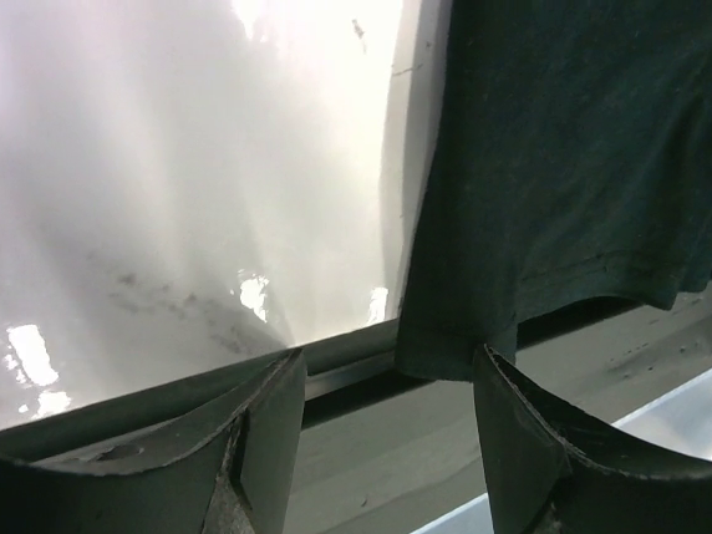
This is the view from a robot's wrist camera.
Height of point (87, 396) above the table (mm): 0
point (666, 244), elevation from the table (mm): 16
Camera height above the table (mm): 95
